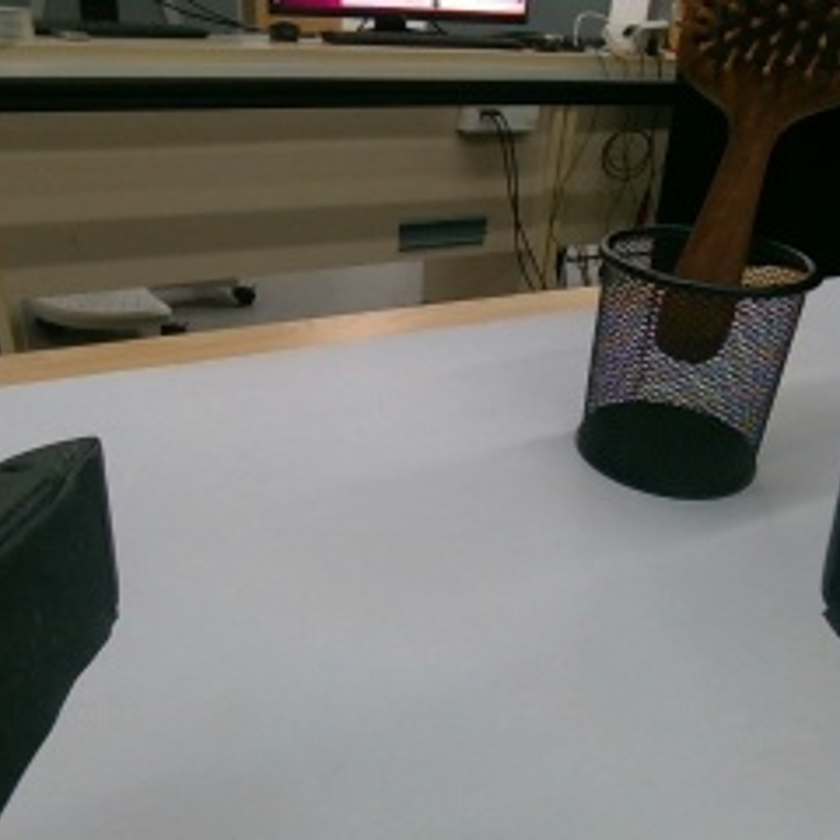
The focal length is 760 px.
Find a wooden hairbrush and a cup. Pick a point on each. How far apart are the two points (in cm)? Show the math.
Wooden hairbrush: at (778, 57), depth ≈ 29.8 cm
Cup: at (677, 414), depth ≈ 31.6 cm
Difference across the image ≈ 14.5 cm
Depth difference = 31.6 - 29.8 = 1.8 cm
Distance = √(difference across the image² + depth difference²) = √(14.5² + 1.8²) = 14.6 cm
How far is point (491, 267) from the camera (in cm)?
181.7
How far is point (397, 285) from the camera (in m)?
2.462
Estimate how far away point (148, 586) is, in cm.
26.9
